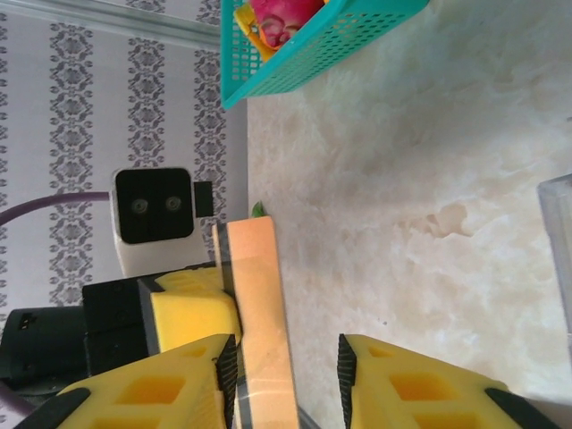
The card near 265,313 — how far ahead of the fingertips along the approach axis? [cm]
around 2.8 cm
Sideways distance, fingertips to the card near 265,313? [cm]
left: 0.8 cm
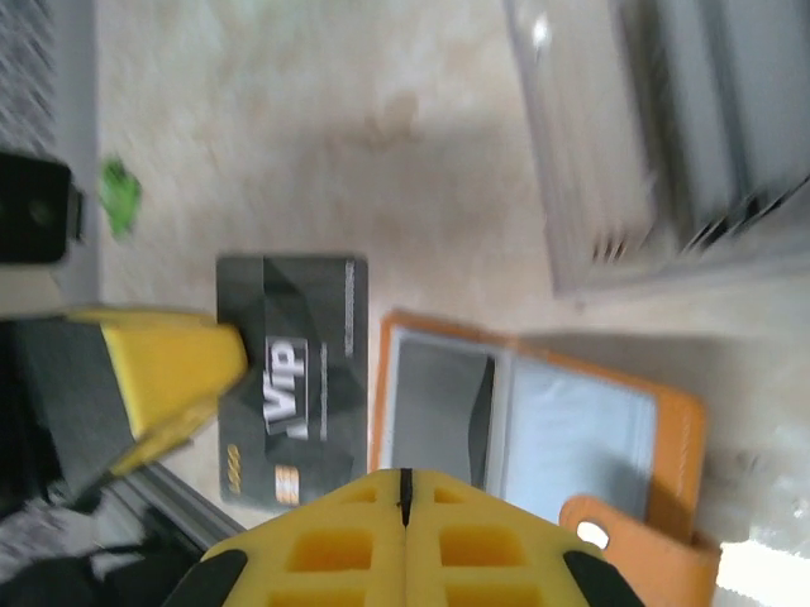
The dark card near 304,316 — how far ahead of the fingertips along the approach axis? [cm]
around 7.0 cm
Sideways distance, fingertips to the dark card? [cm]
left: 3.2 cm
